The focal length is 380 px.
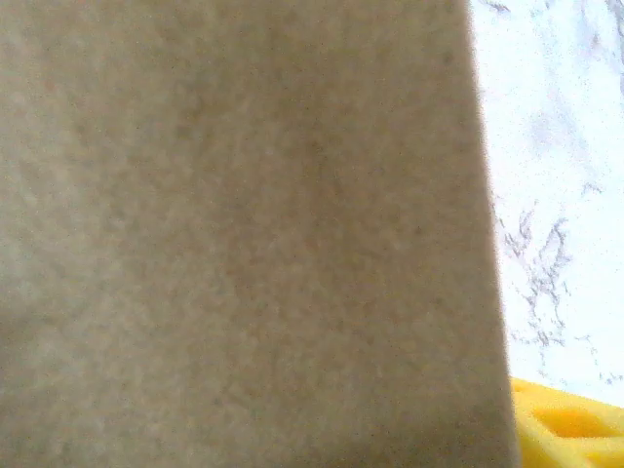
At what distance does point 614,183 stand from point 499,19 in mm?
130

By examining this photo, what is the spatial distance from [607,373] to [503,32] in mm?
253

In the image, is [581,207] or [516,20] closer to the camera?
[516,20]

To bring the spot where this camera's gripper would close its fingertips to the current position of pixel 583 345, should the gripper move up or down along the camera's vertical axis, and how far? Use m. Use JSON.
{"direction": "down", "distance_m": 0.040}

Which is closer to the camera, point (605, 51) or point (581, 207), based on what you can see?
point (605, 51)

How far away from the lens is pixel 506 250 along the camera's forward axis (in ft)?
0.763

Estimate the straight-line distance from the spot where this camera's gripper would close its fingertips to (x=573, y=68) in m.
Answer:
0.231

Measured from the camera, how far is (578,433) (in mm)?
70

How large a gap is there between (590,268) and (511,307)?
63 mm

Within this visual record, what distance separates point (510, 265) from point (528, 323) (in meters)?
0.046

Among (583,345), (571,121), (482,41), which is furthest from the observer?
(583,345)

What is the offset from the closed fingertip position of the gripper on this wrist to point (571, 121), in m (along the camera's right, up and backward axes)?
(0.151, 0.104, -0.129)

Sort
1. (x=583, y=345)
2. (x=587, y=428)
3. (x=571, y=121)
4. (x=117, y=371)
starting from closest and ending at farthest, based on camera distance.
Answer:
(x=117, y=371), (x=587, y=428), (x=571, y=121), (x=583, y=345)

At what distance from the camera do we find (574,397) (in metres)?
0.072

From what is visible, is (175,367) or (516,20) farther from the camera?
(516,20)

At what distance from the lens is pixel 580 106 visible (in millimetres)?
221

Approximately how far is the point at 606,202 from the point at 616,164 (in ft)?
0.078

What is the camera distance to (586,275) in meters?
0.253

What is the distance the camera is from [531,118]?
0.215m

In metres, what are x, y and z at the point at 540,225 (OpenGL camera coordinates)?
(0.141, 0.007, -0.234)

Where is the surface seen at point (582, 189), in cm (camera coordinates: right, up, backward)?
(16.8, 2.9, -23.5)

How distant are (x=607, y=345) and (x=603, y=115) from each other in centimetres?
16.3

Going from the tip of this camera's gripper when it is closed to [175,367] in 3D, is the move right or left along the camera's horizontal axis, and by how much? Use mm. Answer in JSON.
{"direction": "left", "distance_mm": 17}

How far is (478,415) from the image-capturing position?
52 millimetres

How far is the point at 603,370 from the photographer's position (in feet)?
0.915

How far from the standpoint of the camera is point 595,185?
23.7cm

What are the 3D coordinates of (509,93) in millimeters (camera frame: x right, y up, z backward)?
(108, 79, -208)
